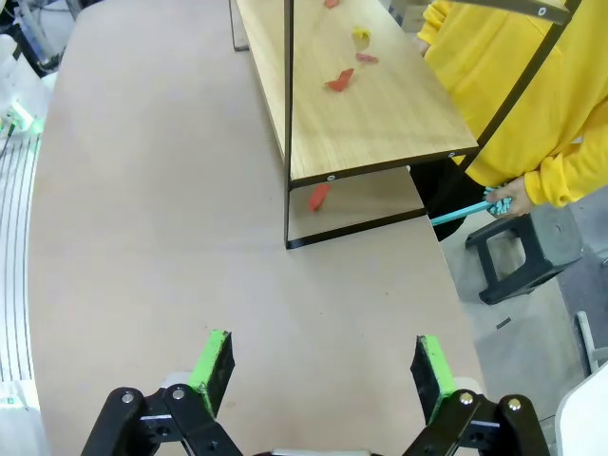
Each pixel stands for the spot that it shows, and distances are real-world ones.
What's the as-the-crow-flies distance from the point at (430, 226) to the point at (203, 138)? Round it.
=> 36 cm
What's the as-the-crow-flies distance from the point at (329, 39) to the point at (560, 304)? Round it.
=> 165 cm
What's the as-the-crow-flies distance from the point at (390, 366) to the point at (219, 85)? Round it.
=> 50 cm
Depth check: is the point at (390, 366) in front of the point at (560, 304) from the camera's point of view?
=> Yes
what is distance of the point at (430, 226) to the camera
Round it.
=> 45 cm
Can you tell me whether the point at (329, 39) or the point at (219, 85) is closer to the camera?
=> The point at (329, 39)
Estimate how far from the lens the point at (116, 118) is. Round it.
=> 50 cm
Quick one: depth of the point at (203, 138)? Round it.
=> 49 cm
